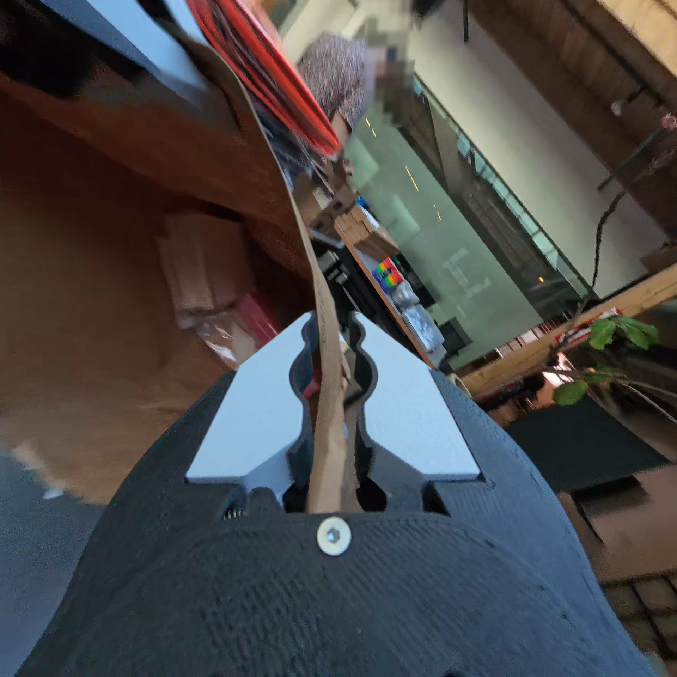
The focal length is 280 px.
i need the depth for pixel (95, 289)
Estimated at 23.4 centimeters.

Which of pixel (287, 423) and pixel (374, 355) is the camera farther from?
Looks like pixel (374, 355).

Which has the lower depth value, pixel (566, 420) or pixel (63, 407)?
Looks like pixel (63, 407).

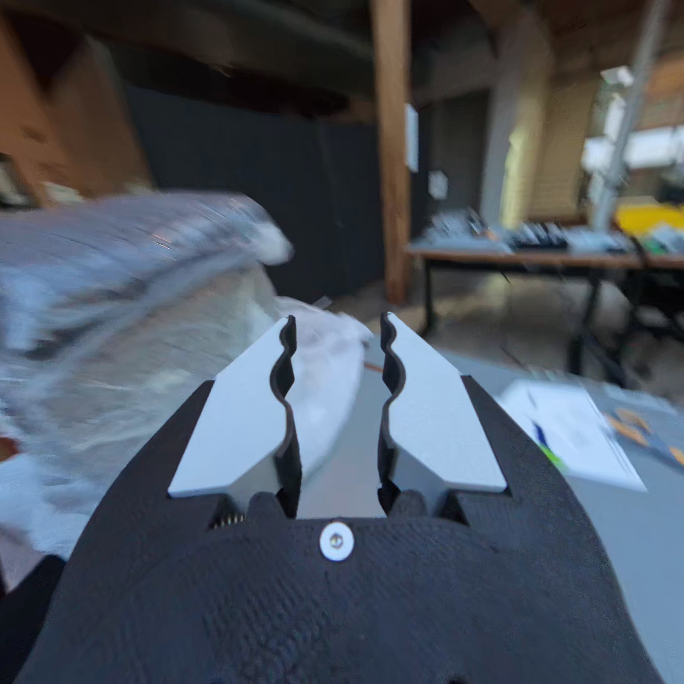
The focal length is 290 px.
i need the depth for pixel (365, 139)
Estimated at 321.6 centimeters.

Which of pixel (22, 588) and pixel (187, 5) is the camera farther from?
Looks like pixel (187, 5).

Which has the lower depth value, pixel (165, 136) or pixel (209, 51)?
Looks like pixel (165, 136).

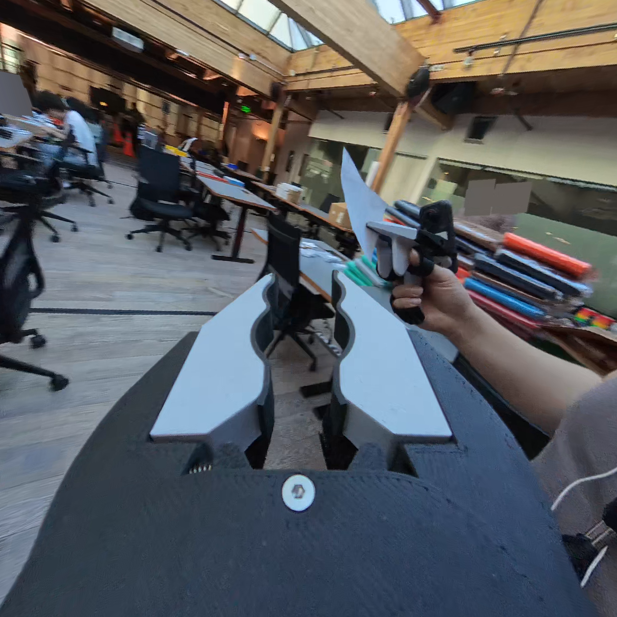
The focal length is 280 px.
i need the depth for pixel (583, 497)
Estimated at 25.0 centimeters.

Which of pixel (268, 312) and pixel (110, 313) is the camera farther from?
Looks like pixel (110, 313).

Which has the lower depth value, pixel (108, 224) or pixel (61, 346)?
Looks like pixel (61, 346).

